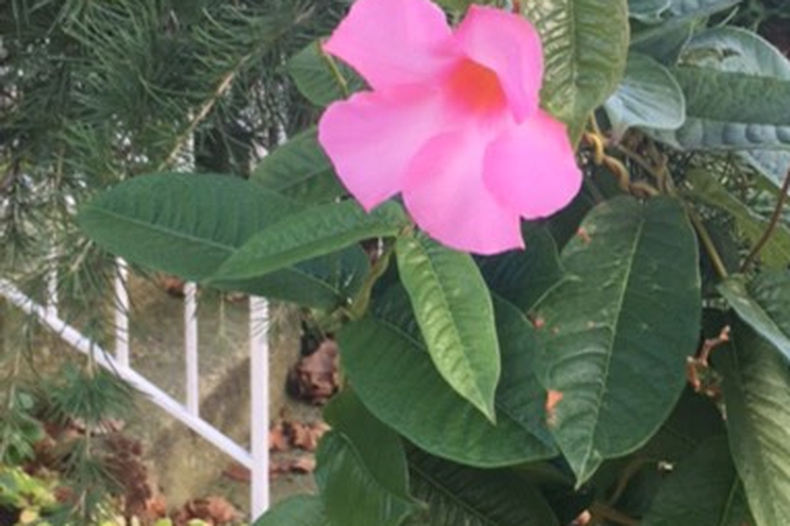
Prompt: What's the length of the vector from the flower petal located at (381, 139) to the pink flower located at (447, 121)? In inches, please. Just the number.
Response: 1

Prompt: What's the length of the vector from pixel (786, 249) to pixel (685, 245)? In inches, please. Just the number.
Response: 3

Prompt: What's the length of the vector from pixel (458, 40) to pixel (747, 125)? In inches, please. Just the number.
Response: 8

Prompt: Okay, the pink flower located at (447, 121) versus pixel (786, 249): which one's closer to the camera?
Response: pink flower located at (447, 121)

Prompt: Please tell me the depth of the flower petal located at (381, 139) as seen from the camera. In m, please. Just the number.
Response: 0.67

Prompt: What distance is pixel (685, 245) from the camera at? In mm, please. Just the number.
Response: 787

